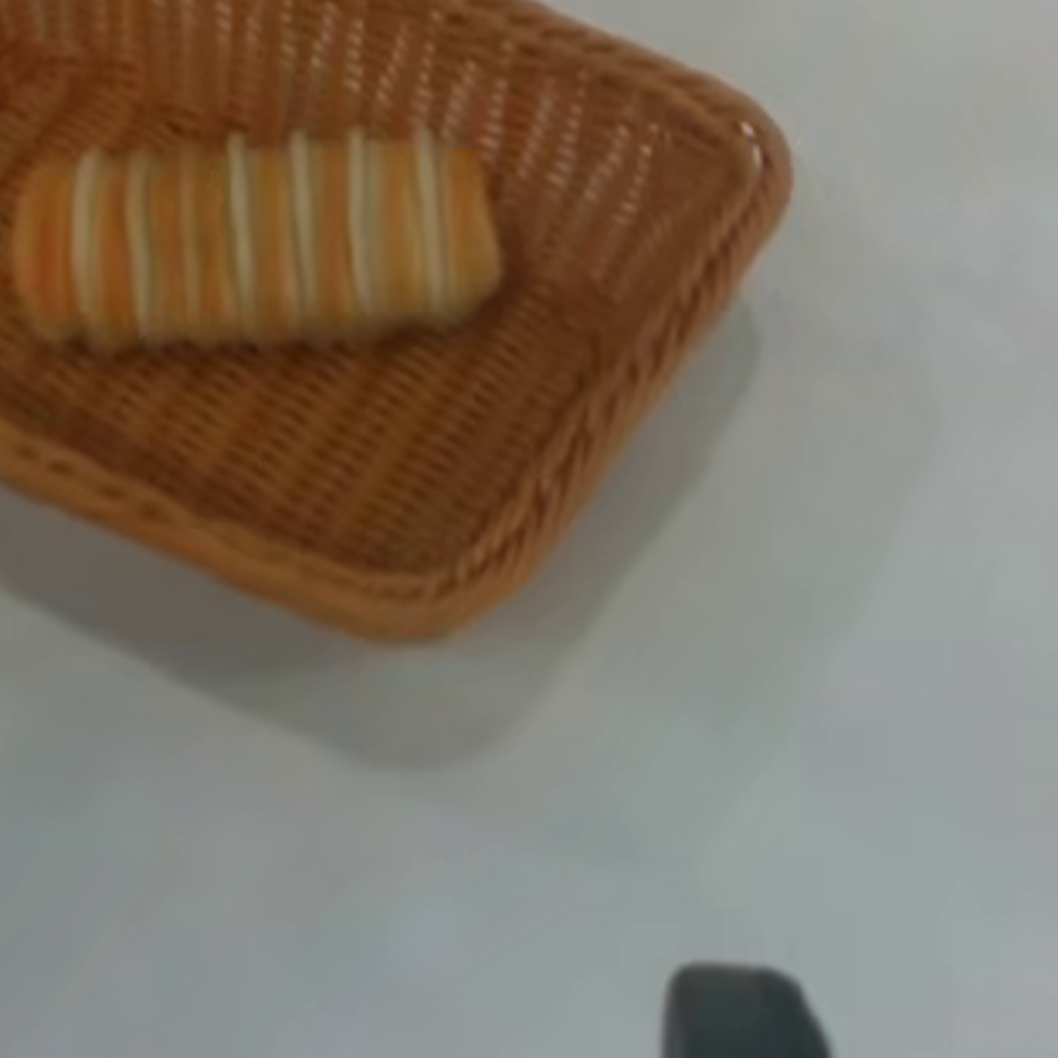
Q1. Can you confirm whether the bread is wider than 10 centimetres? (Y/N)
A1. N

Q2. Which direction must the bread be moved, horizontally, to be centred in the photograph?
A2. right

